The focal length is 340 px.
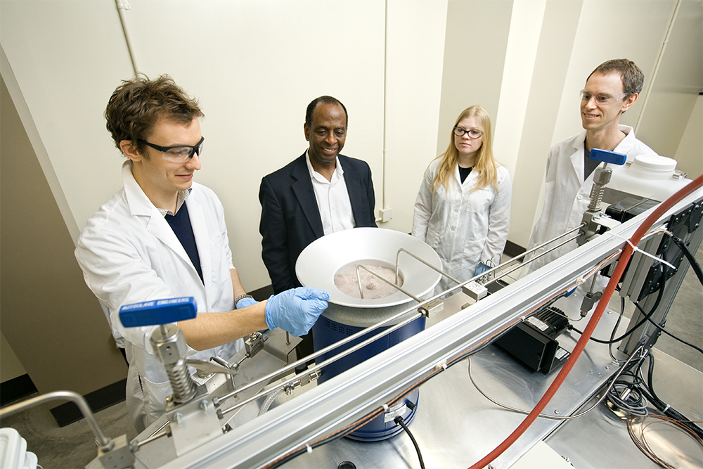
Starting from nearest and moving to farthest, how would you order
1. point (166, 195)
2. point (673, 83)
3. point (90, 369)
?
point (166, 195)
point (90, 369)
point (673, 83)

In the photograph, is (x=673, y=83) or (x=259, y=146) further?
(x=673, y=83)

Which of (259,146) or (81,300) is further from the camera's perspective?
(259,146)

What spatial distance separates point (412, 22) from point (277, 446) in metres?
2.95

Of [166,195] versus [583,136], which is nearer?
[166,195]

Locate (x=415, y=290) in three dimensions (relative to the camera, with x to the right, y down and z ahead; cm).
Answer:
(16, 14, 84)

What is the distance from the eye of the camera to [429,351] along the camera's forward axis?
58 centimetres

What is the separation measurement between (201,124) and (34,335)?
1396 mm

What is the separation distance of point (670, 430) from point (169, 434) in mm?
1245

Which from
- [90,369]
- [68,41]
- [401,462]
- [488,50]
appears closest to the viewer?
[401,462]

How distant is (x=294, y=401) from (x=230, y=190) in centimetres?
195

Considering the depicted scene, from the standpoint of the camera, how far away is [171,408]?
1.53 ft

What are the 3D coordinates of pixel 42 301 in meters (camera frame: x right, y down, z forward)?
(-1.53, 0.33, 1.66)

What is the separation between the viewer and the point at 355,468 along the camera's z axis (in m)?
0.81

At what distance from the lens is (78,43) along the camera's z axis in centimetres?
158

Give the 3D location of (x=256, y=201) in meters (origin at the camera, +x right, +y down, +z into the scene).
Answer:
(-0.67, -0.23, 2.34)

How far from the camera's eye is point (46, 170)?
1.63m

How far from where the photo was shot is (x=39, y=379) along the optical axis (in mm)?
1780

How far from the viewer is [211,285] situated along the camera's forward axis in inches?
47.0

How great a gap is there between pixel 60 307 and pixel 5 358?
2.70 ft

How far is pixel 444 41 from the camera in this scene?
288 cm

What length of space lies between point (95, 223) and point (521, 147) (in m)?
3.18

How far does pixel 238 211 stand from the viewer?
7.55 feet
